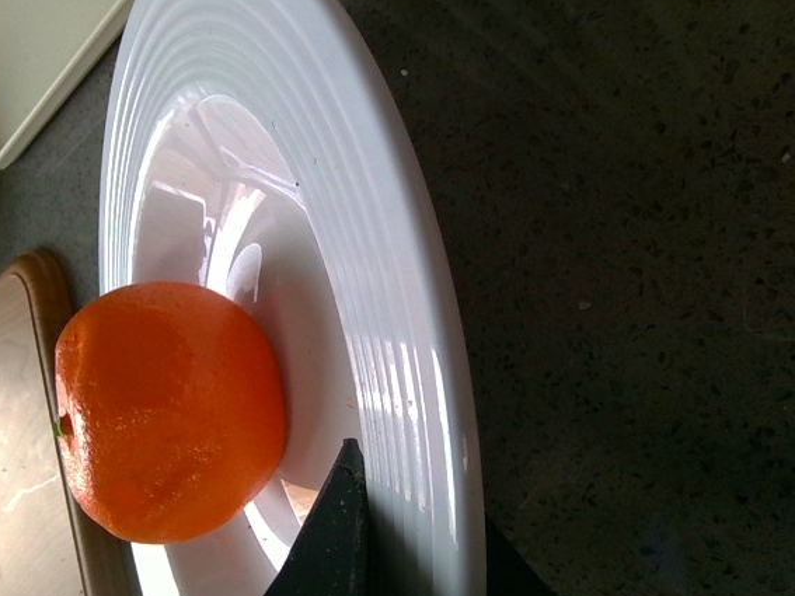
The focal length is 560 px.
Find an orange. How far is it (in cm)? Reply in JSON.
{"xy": [170, 397], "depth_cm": 13.5}
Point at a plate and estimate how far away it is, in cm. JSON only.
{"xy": [264, 183], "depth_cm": 15.4}
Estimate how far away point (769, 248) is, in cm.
10.5
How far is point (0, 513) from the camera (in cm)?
34.9
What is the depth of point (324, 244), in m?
0.082
